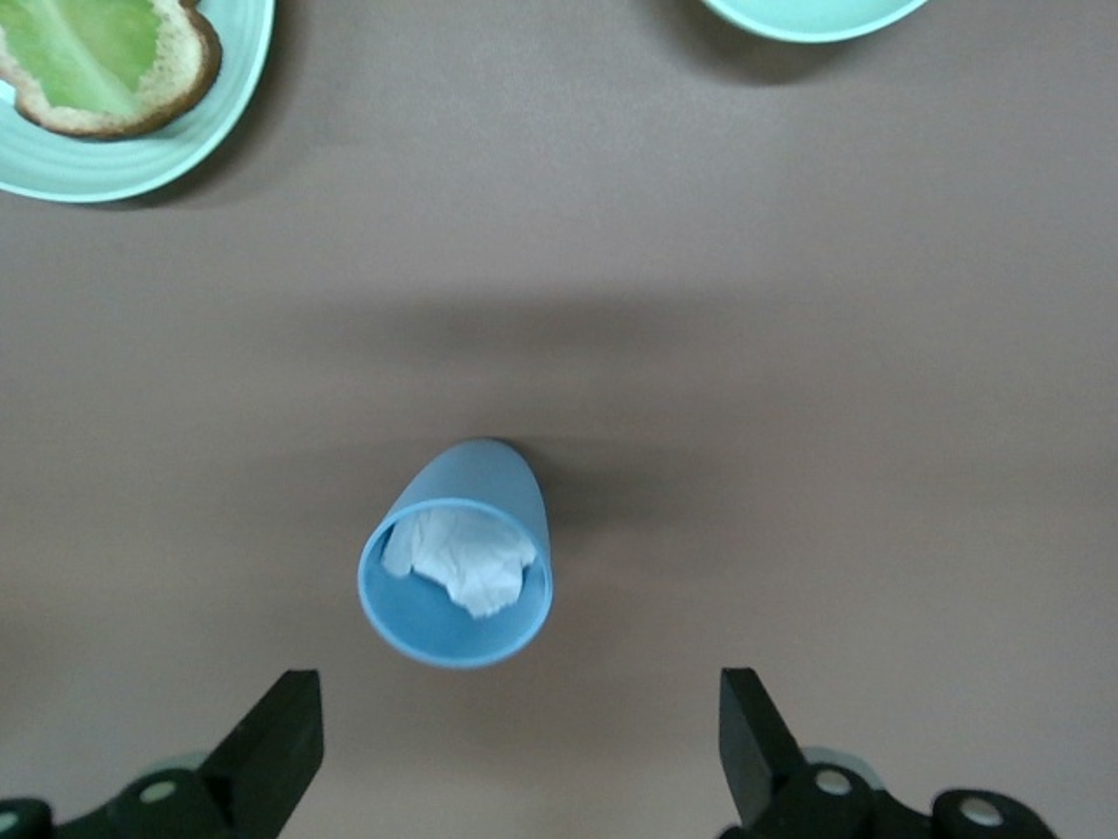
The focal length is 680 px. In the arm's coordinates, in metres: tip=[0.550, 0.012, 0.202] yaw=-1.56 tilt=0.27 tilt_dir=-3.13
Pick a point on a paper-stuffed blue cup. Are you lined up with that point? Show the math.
Paper-stuffed blue cup: at (476, 493)
Spot straight below the gripper: (544, 406)
Error right in the picture ~ -0.026 m
Error up in the picture ~ -0.006 m
Picture right, in the arm's axes = (cos(yaw), sin(yaw)) = (cos(-1.56), sin(-1.56)) = (0.011, -1.000)
Picture up, in the arm's axes = (-sin(yaw), cos(yaw)) = (1.000, 0.011)
Move = error right * picture right + error up * picture up = -0.026 * (0.011, -1.000) + (-0.006) * (1.000, 0.011) = (-0.006, 0.026) m
New position = tip + move = (0.550, 0.012) + (-0.006, 0.026) = (0.544, 0.038) m
Distance to move = sqrt((-0.006)**2 + 0.026**2) = 0.027 m
Lined up (within 0.02 m)? 0.027 >= 0.02, so no
